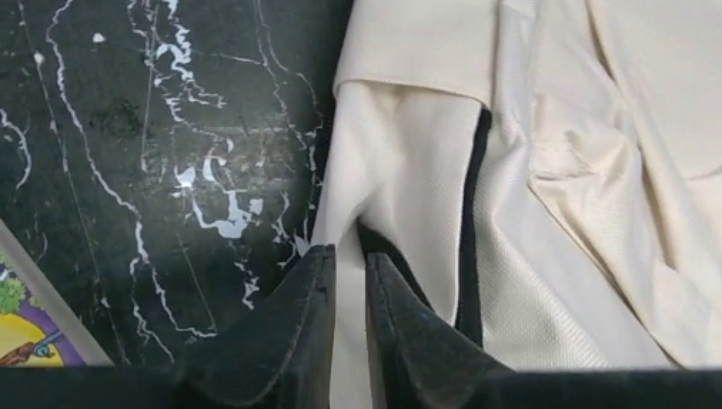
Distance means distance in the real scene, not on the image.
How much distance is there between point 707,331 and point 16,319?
296 millimetres

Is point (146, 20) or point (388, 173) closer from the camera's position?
point (388, 173)

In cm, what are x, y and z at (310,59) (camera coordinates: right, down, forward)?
(-2.4, -7.0, 29.5)

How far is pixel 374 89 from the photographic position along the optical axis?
21.9 centimetres

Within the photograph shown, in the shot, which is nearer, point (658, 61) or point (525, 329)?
point (525, 329)

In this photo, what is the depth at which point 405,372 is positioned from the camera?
7.7cm

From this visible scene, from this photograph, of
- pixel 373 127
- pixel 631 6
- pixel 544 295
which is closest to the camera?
pixel 544 295

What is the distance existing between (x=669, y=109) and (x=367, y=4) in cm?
17.6

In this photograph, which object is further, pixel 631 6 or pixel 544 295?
pixel 631 6

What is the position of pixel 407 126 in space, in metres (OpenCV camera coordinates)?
(0.016, -0.027, 0.213)

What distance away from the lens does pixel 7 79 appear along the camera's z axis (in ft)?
0.875

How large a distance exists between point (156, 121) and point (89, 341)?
10.0 cm

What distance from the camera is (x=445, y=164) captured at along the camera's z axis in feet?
0.663

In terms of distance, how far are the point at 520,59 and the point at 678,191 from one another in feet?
0.421

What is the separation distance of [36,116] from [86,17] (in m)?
0.049

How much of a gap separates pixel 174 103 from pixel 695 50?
0.263 meters

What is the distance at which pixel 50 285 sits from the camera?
0.265 m

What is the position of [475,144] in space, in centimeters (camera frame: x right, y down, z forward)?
(3.8, -2.0, 20.4)

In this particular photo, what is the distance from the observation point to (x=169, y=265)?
11.00 inches

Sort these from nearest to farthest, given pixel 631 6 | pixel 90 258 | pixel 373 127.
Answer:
pixel 373 127
pixel 90 258
pixel 631 6

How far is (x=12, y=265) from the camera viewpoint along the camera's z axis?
0.241 metres

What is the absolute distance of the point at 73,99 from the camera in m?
0.272

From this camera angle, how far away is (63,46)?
0.892 ft
